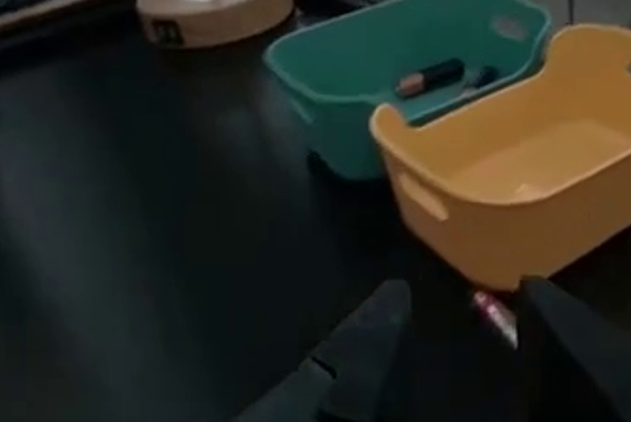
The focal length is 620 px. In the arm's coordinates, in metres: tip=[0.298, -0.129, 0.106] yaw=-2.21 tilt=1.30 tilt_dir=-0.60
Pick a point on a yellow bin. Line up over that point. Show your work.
Yellow bin: at (558, 150)
Going straight down, the gripper lands: below the picture
Gap right in the picture ≈ 0.066 m
Gap up in the picture ≈ 0.218 m
Picture right, in the arm's axes = (cos(yaw), sin(yaw)) = (cos(-2.21), sin(-2.21)) = (-0.597, -0.803)
Picture up, in the arm's axes = (-sin(yaw), cos(yaw)) = (0.803, -0.597)
Move = gap right · picture right + gap up · picture up = 0.066 · (-0.597, -0.803) + 0.218 · (0.803, -0.597) = (0.136, -0.183) m
New position = tip + move = (0.298, -0.129) + (0.136, -0.183) = (0.434, -0.312) m
Length of the move = √(0.136² + (-0.183)²) = 0.228 m
Lined up to begin with (within 0.02 m)? 0.228 ≥ 0.02, so no
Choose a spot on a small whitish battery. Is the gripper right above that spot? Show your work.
Small whitish battery: at (494, 318)
Going straight down, the gripper lands: below the picture
Gap right in the picture ≈ 0.016 m
Gap up in the picture ≈ 0.096 m
Picture right, in the arm's axes = (cos(yaw), sin(yaw)) = (cos(-2.21), sin(-2.21)) = (-0.597, -0.803)
Picture up, in the arm's axes = (-sin(yaw), cos(yaw)) = (0.803, -0.597)
Move = gap right · picture right + gap up · picture up = 0.016 · (-0.597, -0.803) + 0.096 · (0.803, -0.597) = (0.068, -0.070) m
New position = tip + move = (0.298, -0.129) + (0.068, -0.070) = (0.366, -0.199) m
Length of the move = √(0.068² + (-0.070)²) = 0.098 m
Lined up (within 0.02 m)? 0.098 ≥ 0.02, so no
